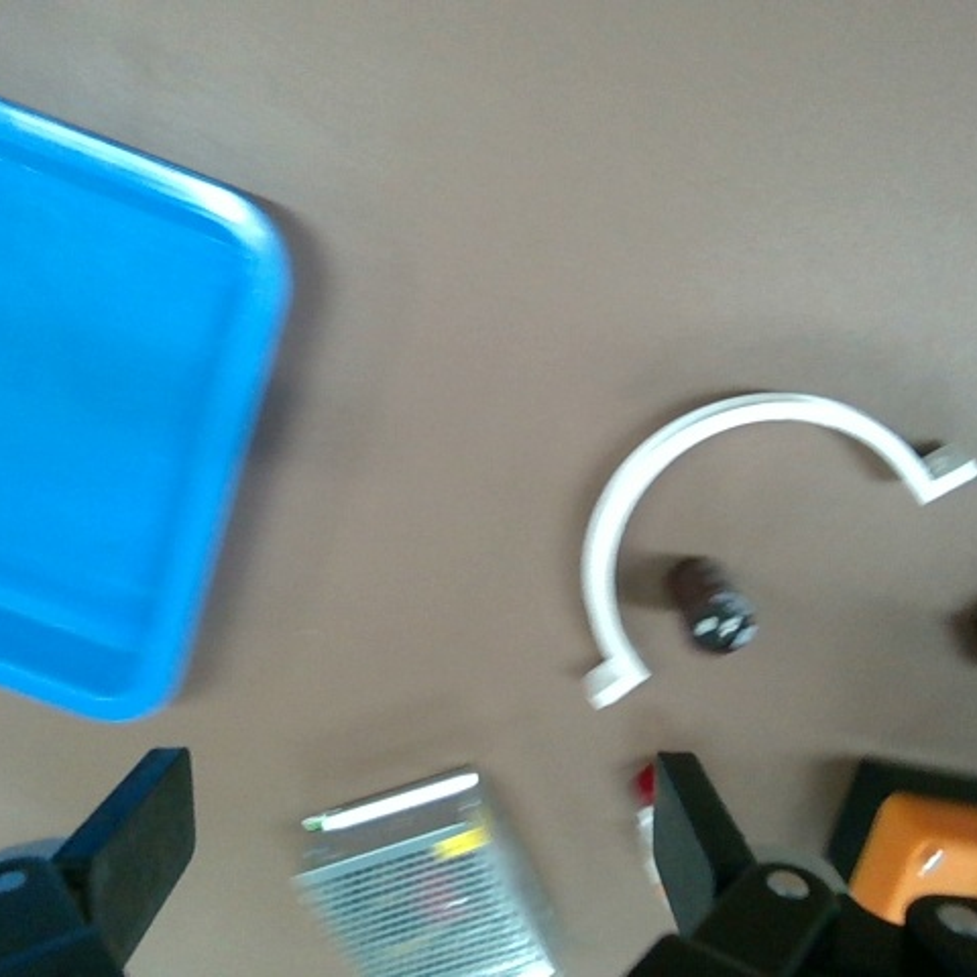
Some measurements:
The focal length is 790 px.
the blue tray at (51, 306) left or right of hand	left
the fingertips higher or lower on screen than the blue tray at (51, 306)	lower
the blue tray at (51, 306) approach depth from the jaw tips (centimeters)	20.6
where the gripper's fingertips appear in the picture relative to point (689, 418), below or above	below
